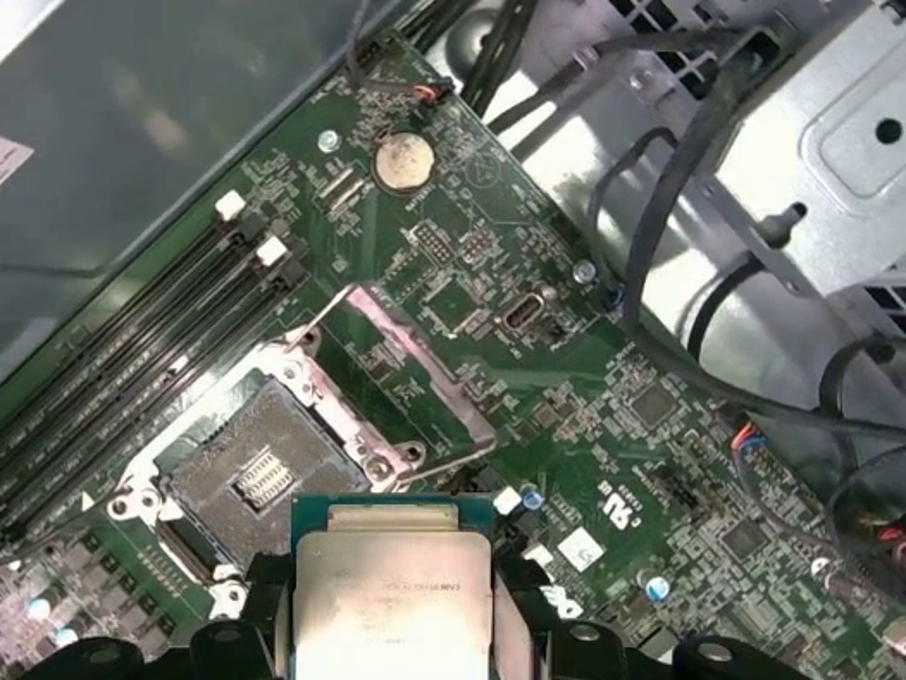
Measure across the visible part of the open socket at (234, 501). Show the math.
Physical size: about 8.7 cm
Edges: (174, 560), (343, 396)
Size in pixels = sqrt((343 - 174)^2 + (560 - 396)^2) = 235 px
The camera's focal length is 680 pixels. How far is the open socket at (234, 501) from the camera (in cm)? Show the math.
Depth = focal length * physical size / size in pixels = 680 * 8.7 / 235 = 25.2 cm
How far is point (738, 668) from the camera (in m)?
0.10
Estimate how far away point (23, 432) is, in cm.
25.2
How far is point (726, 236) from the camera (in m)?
0.25
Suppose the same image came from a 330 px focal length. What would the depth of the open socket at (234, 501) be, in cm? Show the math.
Depth = focal length * physical size / size in pixels = 330 * 8.7 / 235 = 12.2 cm
